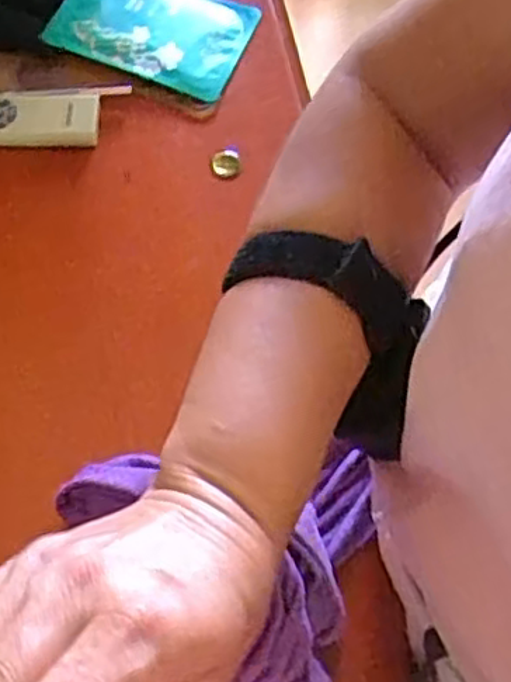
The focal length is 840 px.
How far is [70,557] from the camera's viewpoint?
0.845ft

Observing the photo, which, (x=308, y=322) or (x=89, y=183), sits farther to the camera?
(x=89, y=183)

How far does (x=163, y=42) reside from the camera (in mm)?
612

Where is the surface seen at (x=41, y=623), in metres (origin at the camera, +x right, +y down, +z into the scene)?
(-0.061, 0.079, 0.241)

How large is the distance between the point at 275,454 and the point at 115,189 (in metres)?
0.32

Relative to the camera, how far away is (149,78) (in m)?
0.60

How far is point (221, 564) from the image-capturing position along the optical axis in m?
0.28

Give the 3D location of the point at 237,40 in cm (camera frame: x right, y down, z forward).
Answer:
(-1.3, -22.9, 62.2)

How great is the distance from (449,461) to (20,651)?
0.15m

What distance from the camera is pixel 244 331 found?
0.33m

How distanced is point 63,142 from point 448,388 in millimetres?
385

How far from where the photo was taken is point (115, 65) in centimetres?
59.5

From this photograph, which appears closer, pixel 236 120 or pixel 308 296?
pixel 308 296

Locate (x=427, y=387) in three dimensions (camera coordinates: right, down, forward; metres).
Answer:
(0.058, 0.015, 0.304)

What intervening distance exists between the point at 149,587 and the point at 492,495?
0.10 metres

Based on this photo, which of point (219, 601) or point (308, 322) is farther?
point (308, 322)

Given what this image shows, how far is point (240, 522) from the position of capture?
11.71 inches

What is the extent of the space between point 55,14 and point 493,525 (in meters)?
0.51

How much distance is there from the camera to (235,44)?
2.030 ft

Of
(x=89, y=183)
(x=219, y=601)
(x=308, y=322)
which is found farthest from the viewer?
(x=89, y=183)

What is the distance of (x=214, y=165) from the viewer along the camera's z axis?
570 mm

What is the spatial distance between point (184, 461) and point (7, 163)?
34.5cm

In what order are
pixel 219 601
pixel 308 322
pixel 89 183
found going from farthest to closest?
pixel 89 183 → pixel 308 322 → pixel 219 601
